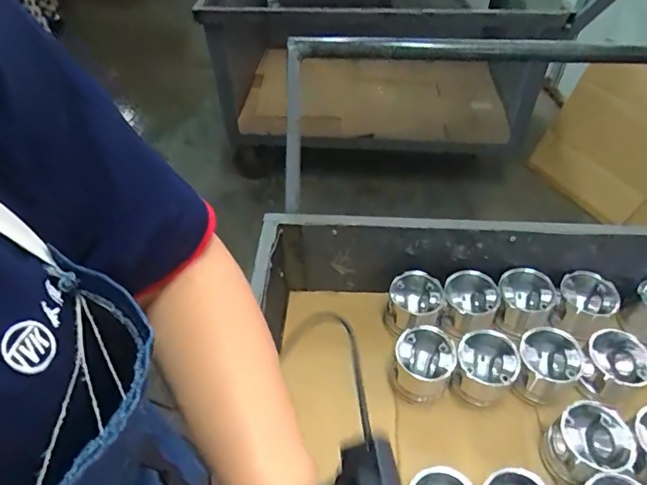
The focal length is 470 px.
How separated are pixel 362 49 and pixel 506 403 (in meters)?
0.64

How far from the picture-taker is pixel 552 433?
0.66m

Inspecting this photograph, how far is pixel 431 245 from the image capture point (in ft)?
2.92

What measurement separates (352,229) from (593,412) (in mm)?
444

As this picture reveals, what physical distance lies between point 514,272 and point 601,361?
7.63 inches

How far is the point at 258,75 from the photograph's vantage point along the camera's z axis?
2.06 metres

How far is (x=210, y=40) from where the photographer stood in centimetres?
157.6

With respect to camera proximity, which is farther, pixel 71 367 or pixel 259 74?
pixel 259 74

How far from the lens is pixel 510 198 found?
5.653 ft

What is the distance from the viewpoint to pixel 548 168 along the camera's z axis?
1.64 m

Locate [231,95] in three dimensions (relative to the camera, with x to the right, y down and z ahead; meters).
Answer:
(-0.336, -0.536, 1.718)

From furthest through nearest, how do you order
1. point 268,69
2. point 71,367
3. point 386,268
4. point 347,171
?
1. point 268,69
2. point 347,171
3. point 386,268
4. point 71,367

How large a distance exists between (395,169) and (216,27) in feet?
2.51

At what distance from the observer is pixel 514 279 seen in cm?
83.7

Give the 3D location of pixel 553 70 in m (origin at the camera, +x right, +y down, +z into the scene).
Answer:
(0.991, -0.742, 2.029)

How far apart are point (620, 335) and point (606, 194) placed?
39.17 inches

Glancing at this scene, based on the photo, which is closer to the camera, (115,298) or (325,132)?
(115,298)

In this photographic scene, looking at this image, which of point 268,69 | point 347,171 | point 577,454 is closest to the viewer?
point 577,454

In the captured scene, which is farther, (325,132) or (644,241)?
(325,132)

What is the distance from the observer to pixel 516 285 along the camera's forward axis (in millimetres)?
839

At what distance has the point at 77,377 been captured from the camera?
0.19 meters

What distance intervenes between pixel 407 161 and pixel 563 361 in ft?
3.49

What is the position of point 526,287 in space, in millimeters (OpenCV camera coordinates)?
(357, 80, 827)
